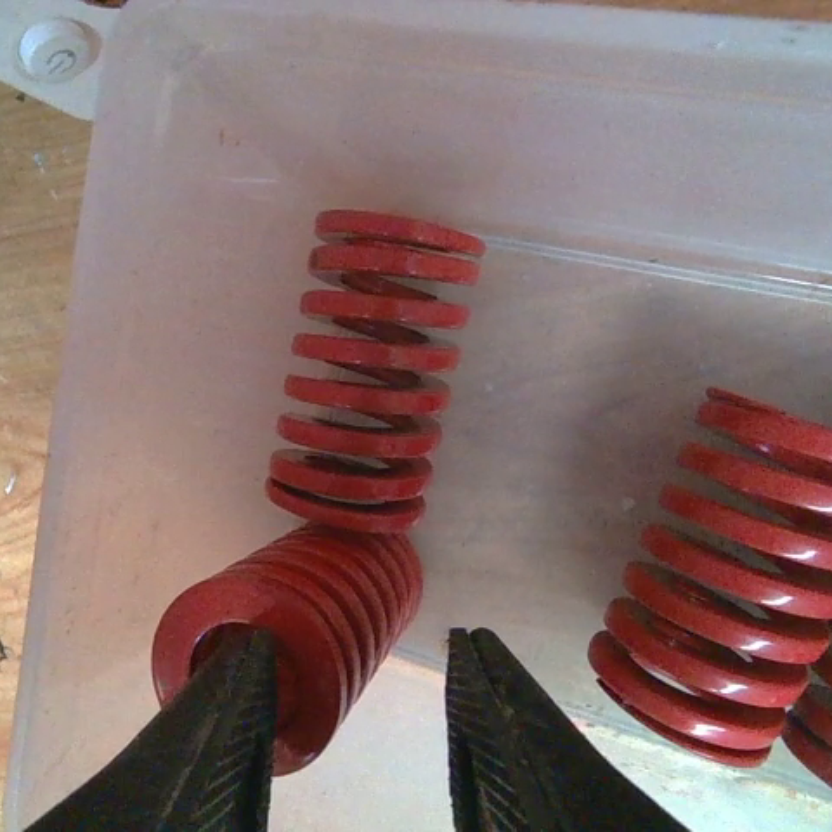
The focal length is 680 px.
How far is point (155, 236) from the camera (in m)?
0.083
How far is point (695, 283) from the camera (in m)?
0.120
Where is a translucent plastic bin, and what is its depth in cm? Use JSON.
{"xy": [673, 181], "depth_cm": 9.0}
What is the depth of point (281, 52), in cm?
7.5
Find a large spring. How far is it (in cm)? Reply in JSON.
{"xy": [711, 645], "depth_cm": 9.9}
